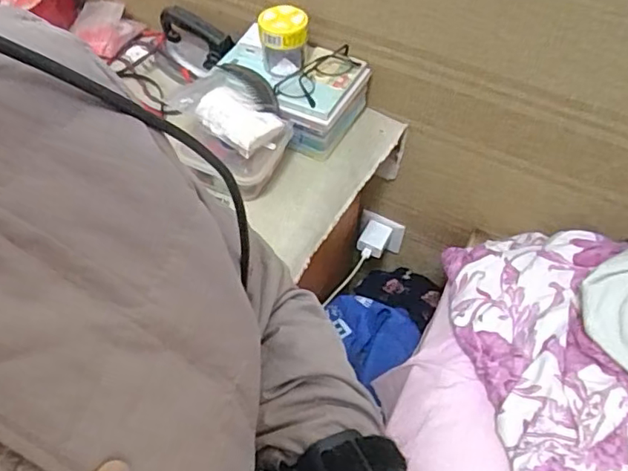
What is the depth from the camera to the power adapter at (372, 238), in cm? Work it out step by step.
Edge pixels: (379, 222), (362, 256)
Real size parallel to the image plane ≈ 6.9 cm
Size in pixels = √((379 - 362)² + (256 - 222)²) = 38 px
Focal length ≈ 560 px
Distance = focal length · real size / size in pixels = 560 · 6.9 / 38 = 101.7 cm
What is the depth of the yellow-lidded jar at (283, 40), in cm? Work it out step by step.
Edge pixels: (283, 4), (283, 76)
Real size parallel to the image plane ≈ 9.6 cm
Size in pixels = 76 - 4 = 72 px
Distance = focal length · real size / size in pixels = 560 · 9.6 / 72 = 74.7 cm
